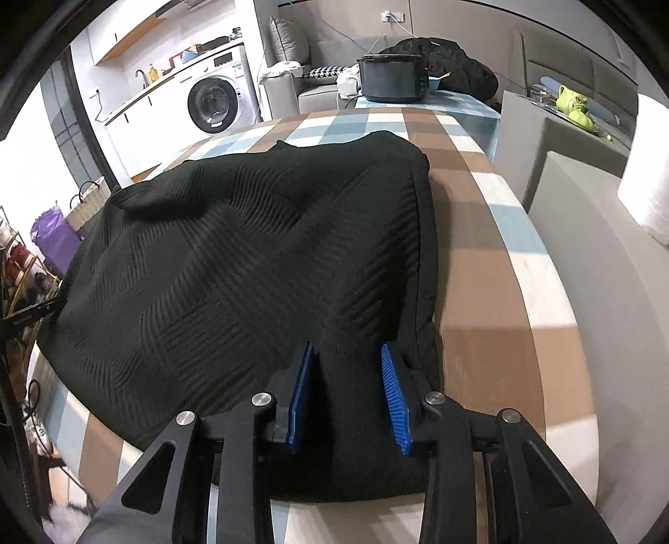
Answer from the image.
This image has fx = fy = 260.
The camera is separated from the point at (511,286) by 0.149 m.
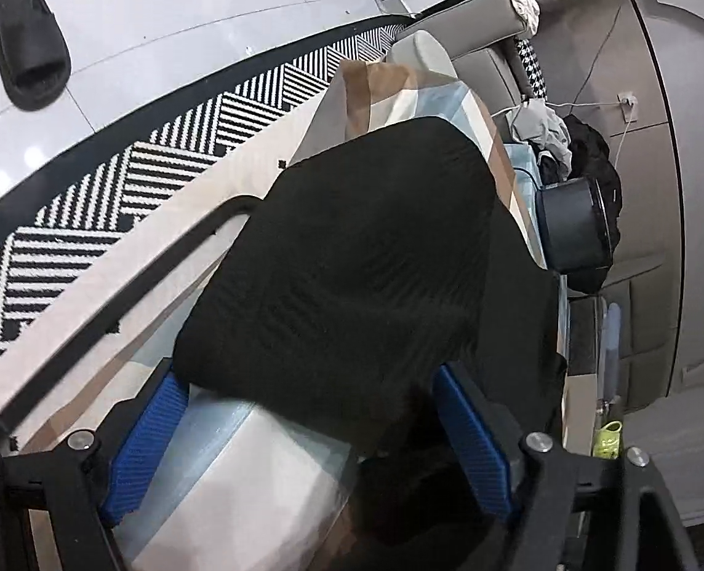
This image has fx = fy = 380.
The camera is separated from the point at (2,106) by 0.376 m.
